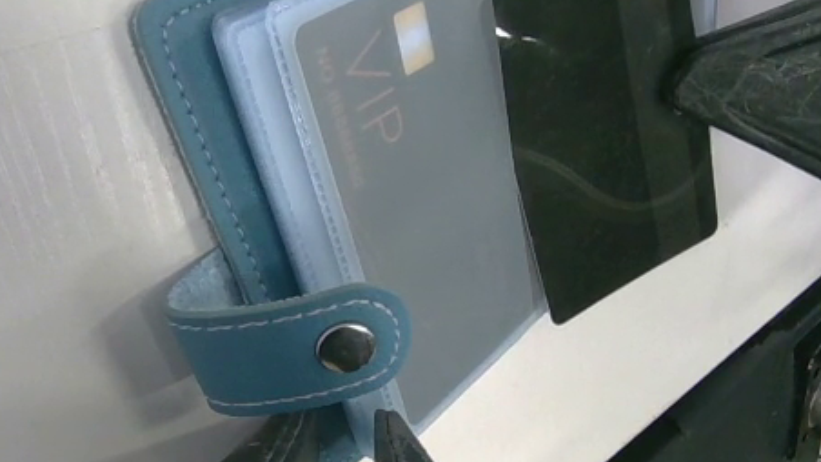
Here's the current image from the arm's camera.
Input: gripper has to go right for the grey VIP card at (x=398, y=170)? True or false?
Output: true
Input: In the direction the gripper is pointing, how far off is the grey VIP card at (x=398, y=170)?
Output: 33 mm
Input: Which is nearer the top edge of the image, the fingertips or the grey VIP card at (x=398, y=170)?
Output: the grey VIP card at (x=398, y=170)
